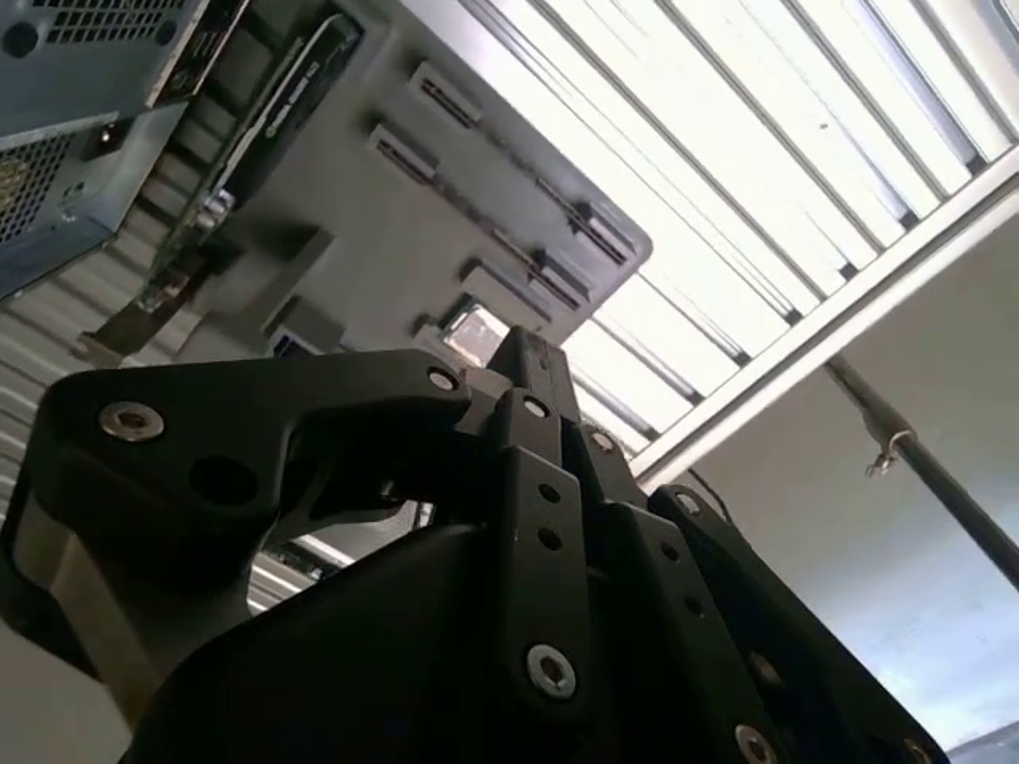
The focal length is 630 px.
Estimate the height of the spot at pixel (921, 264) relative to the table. 0 mm
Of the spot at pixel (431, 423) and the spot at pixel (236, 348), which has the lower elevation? the spot at pixel (236, 348)
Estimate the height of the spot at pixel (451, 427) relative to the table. 260 mm
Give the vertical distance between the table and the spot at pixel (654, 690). 307 mm
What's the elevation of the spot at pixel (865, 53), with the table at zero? 0 mm
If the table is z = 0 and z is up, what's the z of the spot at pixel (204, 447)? 292 mm
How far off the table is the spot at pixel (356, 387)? 267 mm
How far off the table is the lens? 350 mm
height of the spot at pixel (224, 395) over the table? 281 mm
